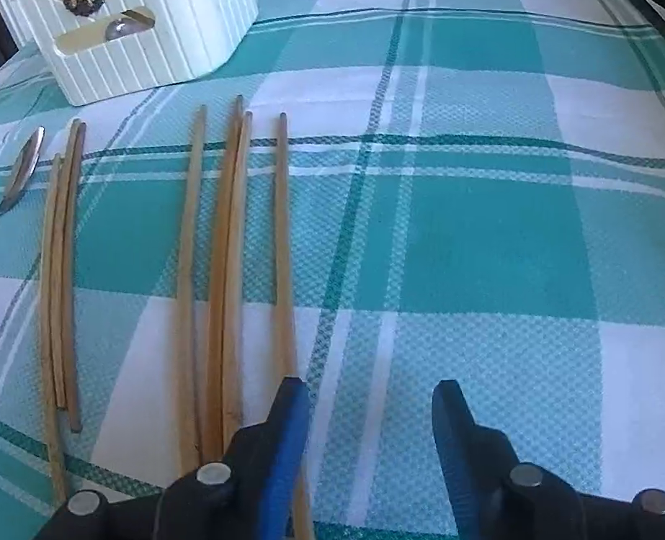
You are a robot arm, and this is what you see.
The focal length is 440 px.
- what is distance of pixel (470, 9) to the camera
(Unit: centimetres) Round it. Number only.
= 29
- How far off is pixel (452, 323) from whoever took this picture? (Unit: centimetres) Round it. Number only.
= 15
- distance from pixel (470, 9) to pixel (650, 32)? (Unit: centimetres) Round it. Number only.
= 15
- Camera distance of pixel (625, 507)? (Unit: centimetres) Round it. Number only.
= 6
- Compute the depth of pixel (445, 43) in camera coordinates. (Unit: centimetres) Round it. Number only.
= 26
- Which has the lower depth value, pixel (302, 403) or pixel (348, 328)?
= pixel (302, 403)
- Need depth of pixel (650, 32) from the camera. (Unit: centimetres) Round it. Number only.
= 24
